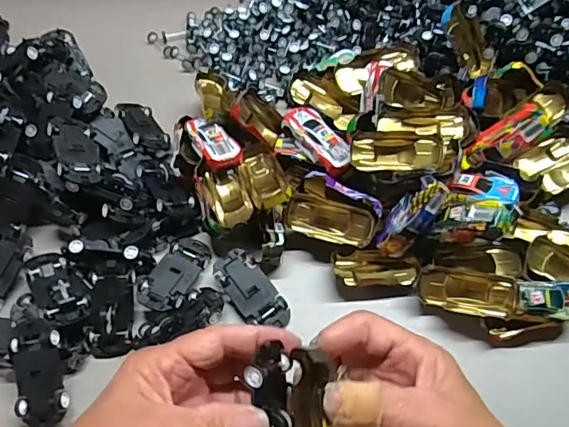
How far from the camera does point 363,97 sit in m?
0.380

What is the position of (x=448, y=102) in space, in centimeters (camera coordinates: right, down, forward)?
(12.8, -8.7, 38.4)

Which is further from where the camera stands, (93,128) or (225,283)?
(93,128)

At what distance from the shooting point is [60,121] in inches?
14.49

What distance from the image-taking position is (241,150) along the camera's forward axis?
374 millimetres

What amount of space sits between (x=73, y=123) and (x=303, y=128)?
174mm

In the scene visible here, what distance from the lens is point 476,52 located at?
41.5cm

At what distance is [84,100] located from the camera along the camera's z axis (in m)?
0.395

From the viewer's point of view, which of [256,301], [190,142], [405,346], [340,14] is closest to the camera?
[405,346]

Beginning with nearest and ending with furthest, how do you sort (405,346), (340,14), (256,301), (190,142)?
(405,346) → (256,301) → (190,142) → (340,14)

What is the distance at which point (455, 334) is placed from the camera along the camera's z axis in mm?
352

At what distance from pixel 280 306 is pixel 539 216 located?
0.720 feet

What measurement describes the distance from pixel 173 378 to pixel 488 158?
0.265 metres

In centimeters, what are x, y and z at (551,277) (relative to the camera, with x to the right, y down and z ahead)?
(19.3, 4.6, 35.4)

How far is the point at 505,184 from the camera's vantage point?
0.347 meters

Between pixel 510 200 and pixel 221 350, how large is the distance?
22.1cm

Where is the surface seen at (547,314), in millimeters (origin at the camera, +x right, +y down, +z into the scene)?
(181, 69, 337)

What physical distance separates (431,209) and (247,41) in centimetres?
24.5

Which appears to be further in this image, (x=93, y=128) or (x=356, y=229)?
(x=93, y=128)

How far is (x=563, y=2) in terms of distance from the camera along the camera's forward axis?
1.428 ft

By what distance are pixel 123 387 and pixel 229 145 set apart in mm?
196

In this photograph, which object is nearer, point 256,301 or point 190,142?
point 256,301

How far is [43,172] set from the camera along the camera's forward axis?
36.1 centimetres
